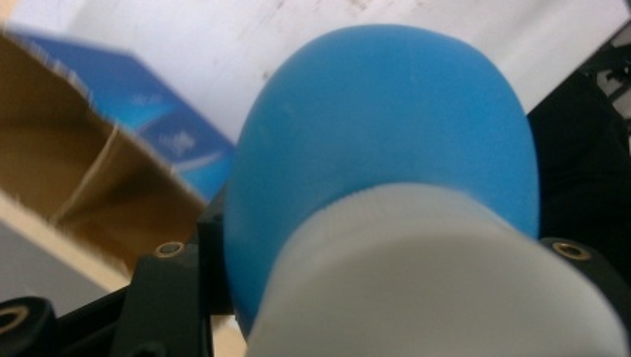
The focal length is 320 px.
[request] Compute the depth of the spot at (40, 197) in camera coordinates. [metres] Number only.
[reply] 0.251
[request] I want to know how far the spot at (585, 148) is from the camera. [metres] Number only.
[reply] 0.483
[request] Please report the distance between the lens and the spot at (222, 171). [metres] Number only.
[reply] 0.297
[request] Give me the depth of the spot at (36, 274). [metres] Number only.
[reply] 0.532
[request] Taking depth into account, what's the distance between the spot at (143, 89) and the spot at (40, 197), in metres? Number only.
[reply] 0.121
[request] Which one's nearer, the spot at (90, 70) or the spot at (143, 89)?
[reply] spot at (90, 70)
